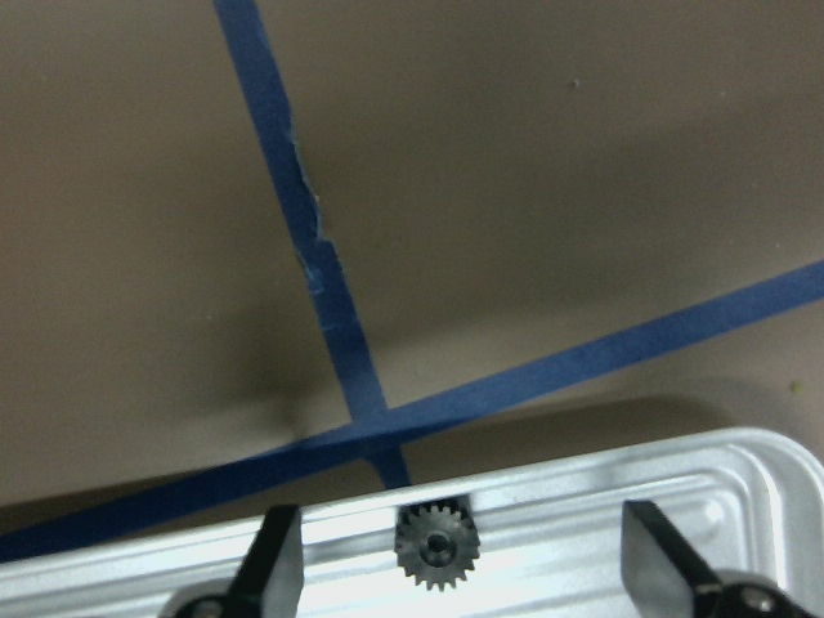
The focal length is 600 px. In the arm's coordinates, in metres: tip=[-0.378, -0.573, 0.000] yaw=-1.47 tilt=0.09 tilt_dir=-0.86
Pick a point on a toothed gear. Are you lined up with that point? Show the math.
Toothed gear: pixel (435, 537)
Where the gripper would land: (458, 524)
Offset right in the picture: about -0.007 m
Offset up in the picture: about 0.001 m
Picture right, in the arm's axes = (cos(yaw), sin(yaw)) = (cos(-1.47), sin(-1.47)) = (0.101, -0.995)
Picture up, in the arm's axes = (-sin(yaw), cos(yaw)) = (0.995, 0.101)
Move = offset right * picture right + offset up * picture up = -0.007 * (0.101, -0.995) + 0.001 * (0.995, 0.101) = (0.000, 0.007) m
Goal = tip + move = (-0.378, -0.573) + (0.000, 0.007) = (-0.378, -0.566) m
Distance to move = sqrt(0.000^2 + 0.007^2) = 0.007 m
Lined up (within 0.02 m)? 0.007 < 0.02, so yes
